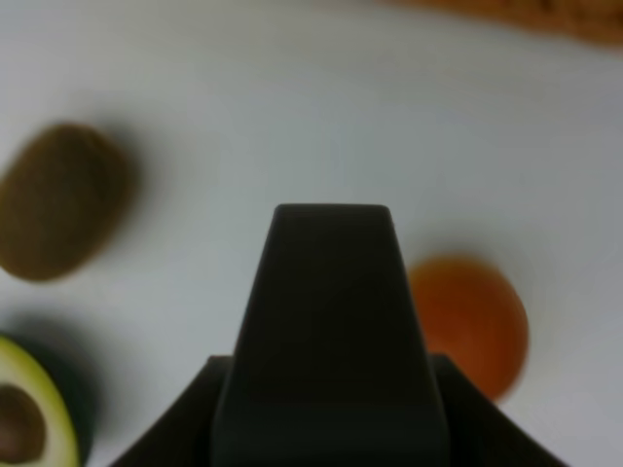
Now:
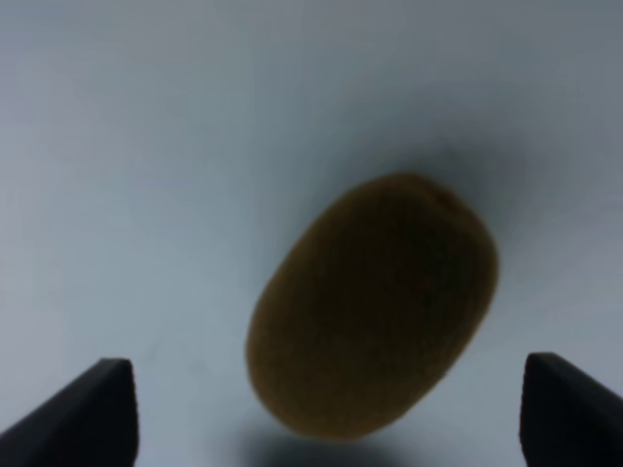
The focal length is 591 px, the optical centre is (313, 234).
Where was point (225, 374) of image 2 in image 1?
out of view
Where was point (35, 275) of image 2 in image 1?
out of view
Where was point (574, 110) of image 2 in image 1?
[165, 71]
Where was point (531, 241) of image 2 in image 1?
[139, 152]
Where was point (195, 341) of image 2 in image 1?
out of view
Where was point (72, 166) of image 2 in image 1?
out of view
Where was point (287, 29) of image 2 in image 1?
out of view
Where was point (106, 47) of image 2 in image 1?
out of view
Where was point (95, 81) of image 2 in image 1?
out of view
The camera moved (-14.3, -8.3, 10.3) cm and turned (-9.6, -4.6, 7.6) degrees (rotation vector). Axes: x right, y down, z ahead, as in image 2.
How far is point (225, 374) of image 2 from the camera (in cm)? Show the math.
In image 1: out of view, so can't triangulate
Depth by eye ~ 21.6 cm
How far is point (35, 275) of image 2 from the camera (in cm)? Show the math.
In image 1: out of view, so can't triangulate
Depth by eye ~ 21.0 cm
